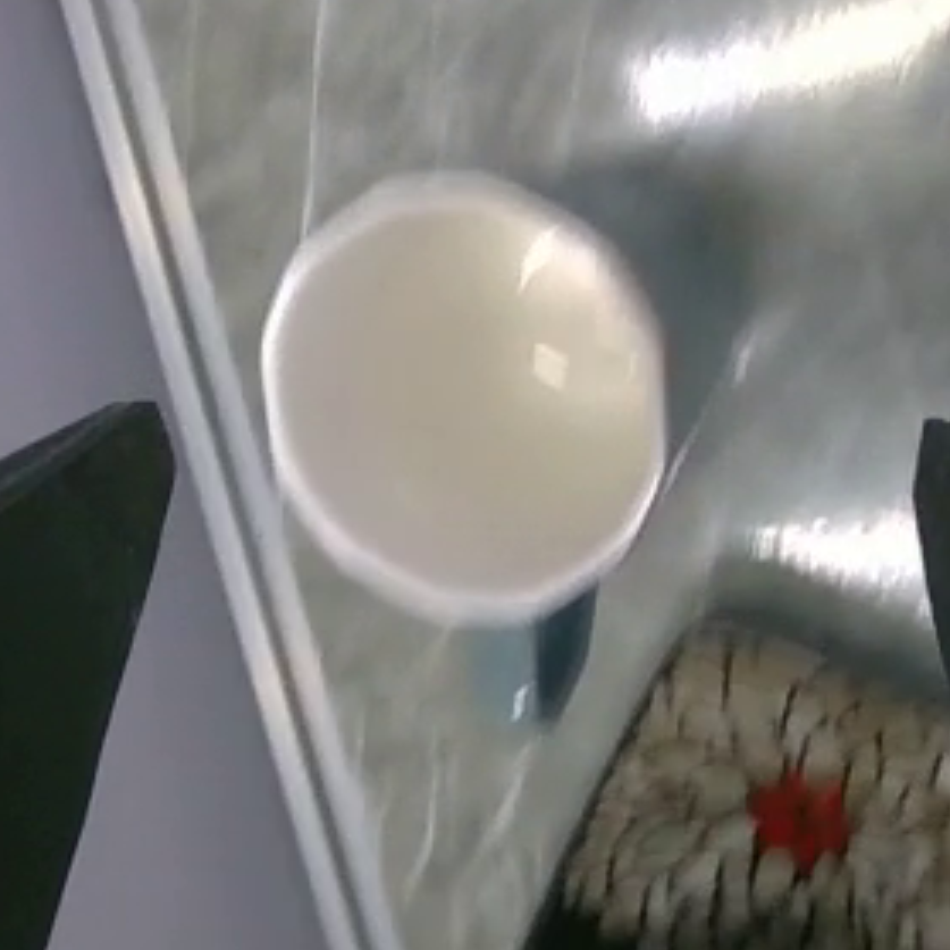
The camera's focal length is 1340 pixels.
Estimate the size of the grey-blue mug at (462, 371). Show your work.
Physical span ≈ 8.6 cm
Opposite edges: (450, 176), (478, 624)
Span in pixels = √((478 - 450)² + (624 - 176)²) = 449 px
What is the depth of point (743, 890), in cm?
36.5
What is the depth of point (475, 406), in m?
0.292
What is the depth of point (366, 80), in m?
0.368
